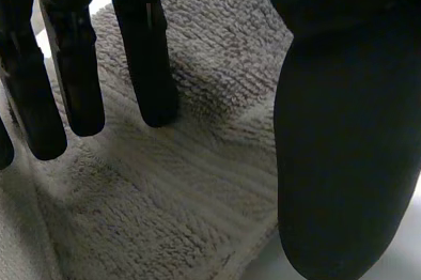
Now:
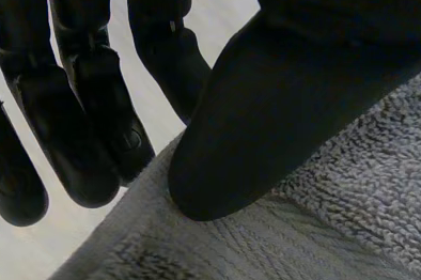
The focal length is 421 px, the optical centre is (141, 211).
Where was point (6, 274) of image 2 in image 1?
out of view
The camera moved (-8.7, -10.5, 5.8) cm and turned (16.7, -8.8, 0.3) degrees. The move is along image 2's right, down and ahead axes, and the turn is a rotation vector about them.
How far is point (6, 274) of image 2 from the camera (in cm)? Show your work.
Same point in image 1: out of view, so can't triangulate
Depth ≈ 57.8 cm
